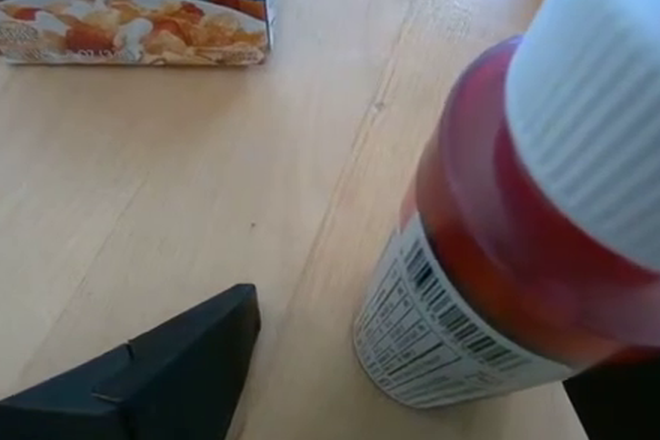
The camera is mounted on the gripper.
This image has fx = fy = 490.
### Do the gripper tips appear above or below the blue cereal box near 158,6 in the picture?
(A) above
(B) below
(B)

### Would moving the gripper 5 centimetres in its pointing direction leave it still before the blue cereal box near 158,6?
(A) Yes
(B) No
(B)

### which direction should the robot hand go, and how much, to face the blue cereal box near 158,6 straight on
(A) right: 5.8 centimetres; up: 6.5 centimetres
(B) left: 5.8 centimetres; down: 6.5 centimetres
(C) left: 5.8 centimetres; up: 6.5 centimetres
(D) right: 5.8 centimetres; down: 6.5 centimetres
(C)

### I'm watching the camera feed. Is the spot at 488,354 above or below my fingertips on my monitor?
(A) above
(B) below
(B)

